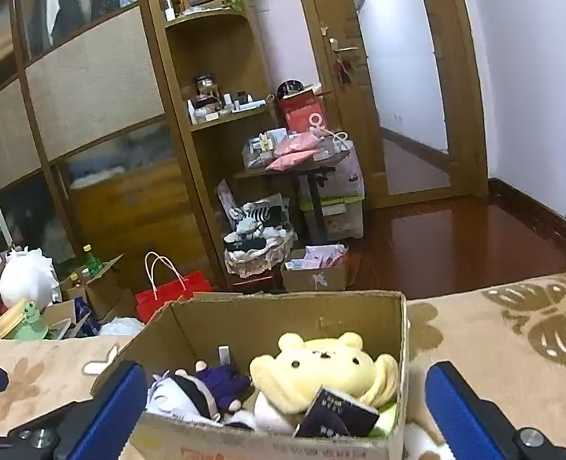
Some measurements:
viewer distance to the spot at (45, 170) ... 52.2in
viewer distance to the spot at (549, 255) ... 47.2in
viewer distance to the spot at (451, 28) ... 61.1in
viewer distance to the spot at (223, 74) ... 55.4in
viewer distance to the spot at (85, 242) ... 59.9in
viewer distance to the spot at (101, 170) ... 56.2in
